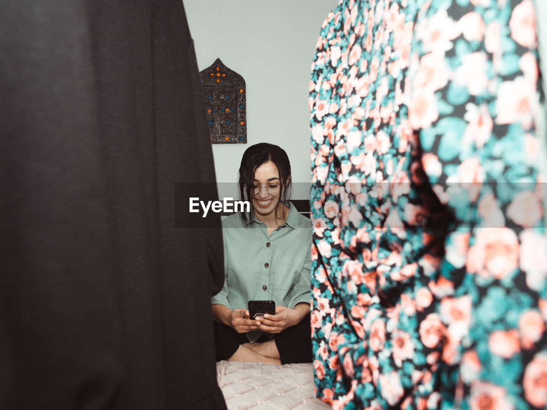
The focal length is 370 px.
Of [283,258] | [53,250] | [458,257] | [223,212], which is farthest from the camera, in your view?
[223,212]

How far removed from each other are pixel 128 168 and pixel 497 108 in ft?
1.43

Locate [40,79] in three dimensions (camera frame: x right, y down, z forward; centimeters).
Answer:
(-23, -13, 36)

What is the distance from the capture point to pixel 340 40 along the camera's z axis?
792 mm

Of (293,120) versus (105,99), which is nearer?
(105,99)

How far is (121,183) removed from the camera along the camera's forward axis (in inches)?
18.4

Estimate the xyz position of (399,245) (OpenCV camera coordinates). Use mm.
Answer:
(184, 59, 540)

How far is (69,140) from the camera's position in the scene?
364 mm

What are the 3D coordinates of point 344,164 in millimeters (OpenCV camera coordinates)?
(132, -76, 687)

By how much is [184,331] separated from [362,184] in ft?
1.23

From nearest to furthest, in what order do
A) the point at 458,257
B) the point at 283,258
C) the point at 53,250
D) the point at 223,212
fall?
the point at 53,250
the point at 458,257
the point at 283,258
the point at 223,212

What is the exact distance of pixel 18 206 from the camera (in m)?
0.35

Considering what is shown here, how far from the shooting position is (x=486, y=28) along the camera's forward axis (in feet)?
1.33

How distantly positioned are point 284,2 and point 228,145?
2.94 feet

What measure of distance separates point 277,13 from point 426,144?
2015mm

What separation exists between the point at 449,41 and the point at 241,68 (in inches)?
73.0

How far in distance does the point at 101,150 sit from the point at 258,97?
1832 millimetres

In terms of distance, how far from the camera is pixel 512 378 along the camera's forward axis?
0.36 metres

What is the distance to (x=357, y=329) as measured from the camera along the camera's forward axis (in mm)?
645

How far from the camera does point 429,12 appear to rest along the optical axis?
44 centimetres

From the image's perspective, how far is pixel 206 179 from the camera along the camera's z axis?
0.59 m

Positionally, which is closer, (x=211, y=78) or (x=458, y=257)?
(x=458, y=257)

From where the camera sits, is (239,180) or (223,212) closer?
(239,180)
